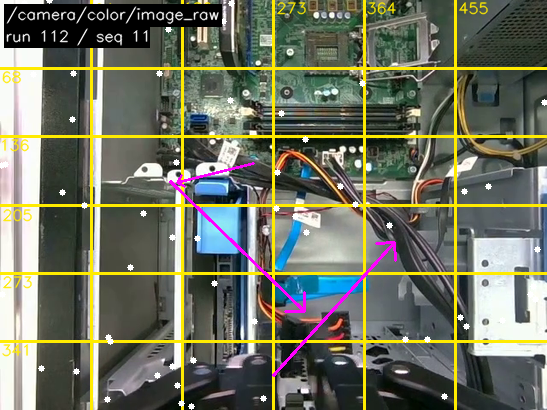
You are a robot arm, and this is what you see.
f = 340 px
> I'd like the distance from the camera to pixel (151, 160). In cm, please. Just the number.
29.5
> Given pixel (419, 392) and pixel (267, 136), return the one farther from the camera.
pixel (267, 136)
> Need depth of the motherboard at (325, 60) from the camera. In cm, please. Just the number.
32.1
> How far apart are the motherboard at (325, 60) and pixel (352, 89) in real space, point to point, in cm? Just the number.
3.7
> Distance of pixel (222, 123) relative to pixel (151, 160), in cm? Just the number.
7.5
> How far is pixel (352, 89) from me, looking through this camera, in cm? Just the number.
32.2
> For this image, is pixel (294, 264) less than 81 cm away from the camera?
yes
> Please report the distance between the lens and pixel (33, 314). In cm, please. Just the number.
34.1
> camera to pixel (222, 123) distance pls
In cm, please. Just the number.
32.2
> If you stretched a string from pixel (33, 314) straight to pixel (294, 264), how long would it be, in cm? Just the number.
27.0
